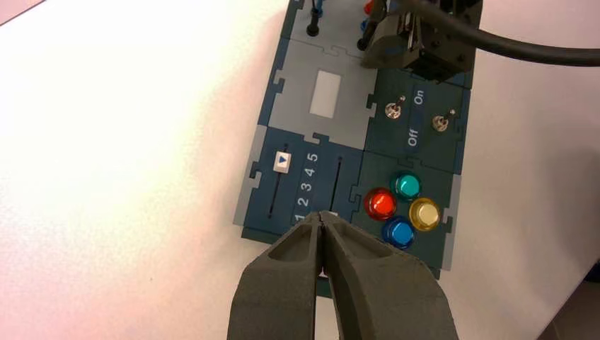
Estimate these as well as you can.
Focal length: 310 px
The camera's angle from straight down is 12 degrees.
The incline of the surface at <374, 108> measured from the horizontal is 0 degrees.
